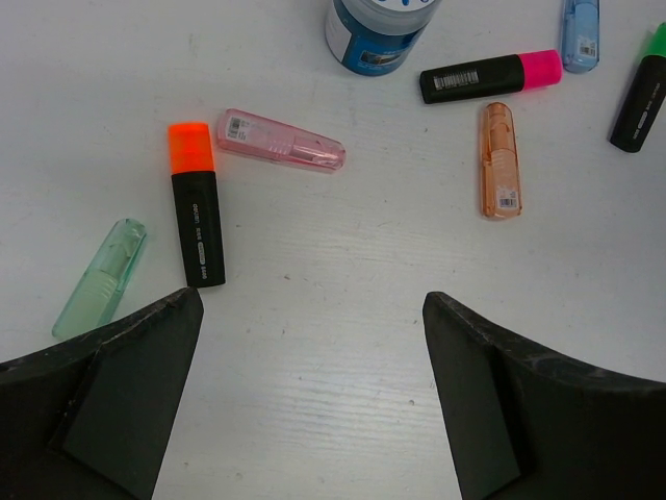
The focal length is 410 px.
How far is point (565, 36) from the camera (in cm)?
31.2
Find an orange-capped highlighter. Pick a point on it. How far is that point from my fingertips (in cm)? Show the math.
Where the fingertips would meet: at (310, 300), depth ≈ 14.9 cm
Orange-capped highlighter: at (193, 167), depth ≈ 25.5 cm
Forward = object depth − fingertip depth = 25.5 − 14.9 = 10.6 cm
Right of the fingertips ≈ -7.7 cm
Down from the fingertips ≈ -7.1 cm
Distance = √(forward² + right² + down²) = √(10.6² + (-7.7)² + (-7.1)²) = 14.9 cm
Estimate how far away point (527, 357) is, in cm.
8.4
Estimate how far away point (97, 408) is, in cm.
8.5
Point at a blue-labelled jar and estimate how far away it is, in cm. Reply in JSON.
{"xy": [370, 33], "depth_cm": 24.4}
